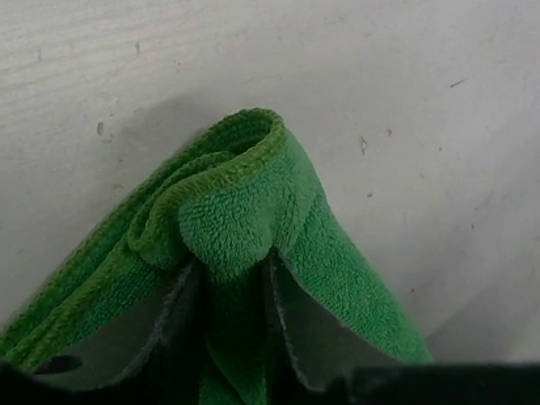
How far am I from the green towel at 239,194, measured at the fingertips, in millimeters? Something like 24 mm.
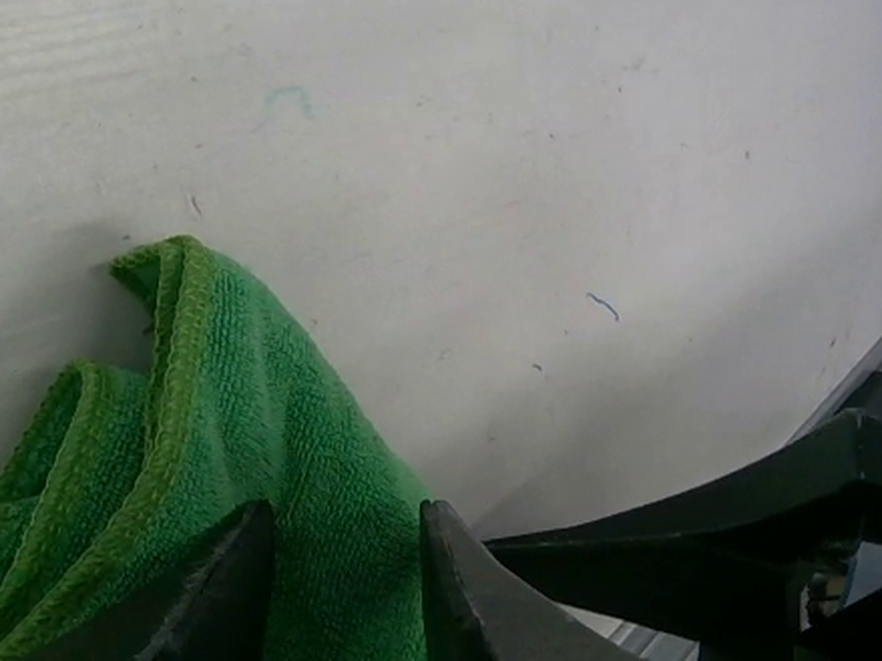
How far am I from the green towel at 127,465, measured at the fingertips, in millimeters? Something like 41 mm.
